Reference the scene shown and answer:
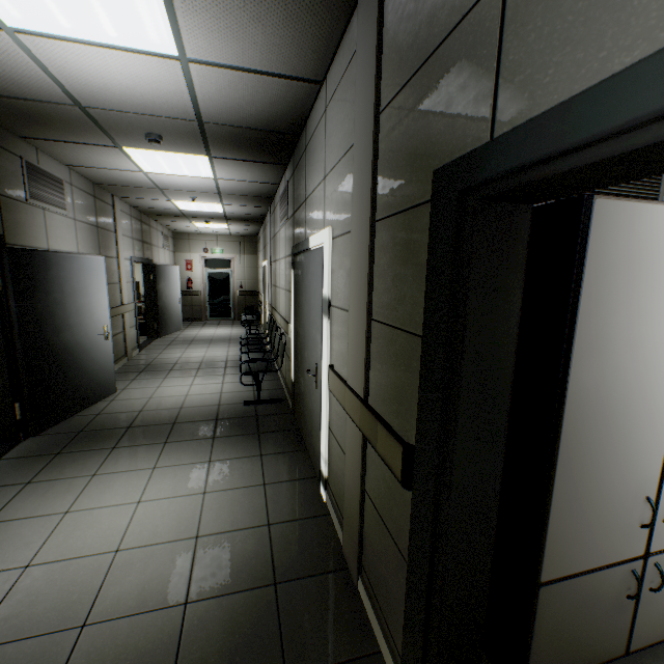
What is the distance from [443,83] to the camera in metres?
1.08

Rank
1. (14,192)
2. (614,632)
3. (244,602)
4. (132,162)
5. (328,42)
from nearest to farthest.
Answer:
(614,632) → (244,602) → (328,42) → (14,192) → (132,162)

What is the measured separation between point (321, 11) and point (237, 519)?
3.35 metres

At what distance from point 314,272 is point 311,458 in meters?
1.79

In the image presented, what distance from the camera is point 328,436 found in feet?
8.85

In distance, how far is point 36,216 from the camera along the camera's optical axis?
3.99m

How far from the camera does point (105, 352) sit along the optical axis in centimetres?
478

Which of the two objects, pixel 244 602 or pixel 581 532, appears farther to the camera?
pixel 244 602

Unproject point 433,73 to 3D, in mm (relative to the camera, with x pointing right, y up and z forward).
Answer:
(345, 884, 1134)

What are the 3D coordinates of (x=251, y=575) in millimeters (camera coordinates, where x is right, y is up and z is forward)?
(-500, -1511, 2062)

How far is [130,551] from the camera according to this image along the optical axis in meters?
2.22

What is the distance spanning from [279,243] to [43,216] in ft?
10.2

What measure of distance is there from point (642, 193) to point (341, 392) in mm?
2168

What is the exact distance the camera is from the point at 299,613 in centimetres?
183

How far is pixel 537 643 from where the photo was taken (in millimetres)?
1389

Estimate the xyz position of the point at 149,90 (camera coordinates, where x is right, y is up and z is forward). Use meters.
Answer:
(-1.47, 1.95, 2.68)

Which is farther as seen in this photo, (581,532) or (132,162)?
(132,162)

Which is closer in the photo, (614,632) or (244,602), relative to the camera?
(614,632)

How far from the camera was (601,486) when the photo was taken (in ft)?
4.36

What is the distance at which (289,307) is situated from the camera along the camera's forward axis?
4.67m

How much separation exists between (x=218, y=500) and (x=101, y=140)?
13.2 ft

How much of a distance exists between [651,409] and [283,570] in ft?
6.99

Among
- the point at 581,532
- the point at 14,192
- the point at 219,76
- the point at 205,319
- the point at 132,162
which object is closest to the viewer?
the point at 581,532
